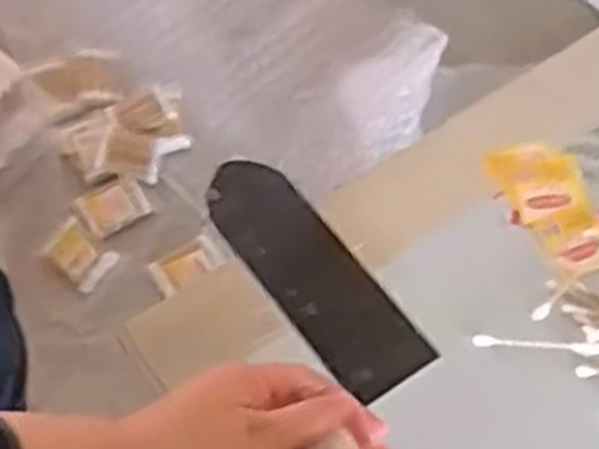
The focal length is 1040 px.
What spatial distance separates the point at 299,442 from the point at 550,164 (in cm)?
28.5

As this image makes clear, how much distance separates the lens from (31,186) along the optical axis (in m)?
1.14

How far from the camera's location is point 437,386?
0.62 metres

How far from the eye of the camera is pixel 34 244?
1.11 metres

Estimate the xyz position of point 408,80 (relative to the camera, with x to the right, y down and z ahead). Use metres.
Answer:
(0.125, -0.166, 1.218)

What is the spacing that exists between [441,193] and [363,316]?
0.334ft

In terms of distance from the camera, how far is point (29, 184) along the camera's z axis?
1.14 metres

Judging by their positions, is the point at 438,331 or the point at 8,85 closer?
the point at 438,331

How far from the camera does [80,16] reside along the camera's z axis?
47.16 inches

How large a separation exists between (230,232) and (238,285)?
52mm

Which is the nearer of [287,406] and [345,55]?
[287,406]

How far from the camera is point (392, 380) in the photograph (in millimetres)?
622

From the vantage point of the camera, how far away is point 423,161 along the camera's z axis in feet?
2.28

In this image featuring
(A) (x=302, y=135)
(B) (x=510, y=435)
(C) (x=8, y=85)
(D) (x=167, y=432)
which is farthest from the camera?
(A) (x=302, y=135)

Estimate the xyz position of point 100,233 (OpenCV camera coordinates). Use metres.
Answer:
(-0.218, 0.010, 1.128)

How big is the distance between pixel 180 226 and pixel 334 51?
297 millimetres

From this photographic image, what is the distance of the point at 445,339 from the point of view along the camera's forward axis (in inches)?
25.07

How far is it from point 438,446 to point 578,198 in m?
0.19

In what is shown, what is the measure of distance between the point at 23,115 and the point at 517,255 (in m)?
0.62

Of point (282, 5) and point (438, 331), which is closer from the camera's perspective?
point (438, 331)

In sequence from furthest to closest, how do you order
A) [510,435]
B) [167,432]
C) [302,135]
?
1. [302,135]
2. [510,435]
3. [167,432]

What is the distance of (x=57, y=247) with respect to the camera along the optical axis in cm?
110.7

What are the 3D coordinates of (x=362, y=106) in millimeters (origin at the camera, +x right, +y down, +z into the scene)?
(72, -137, 1218)
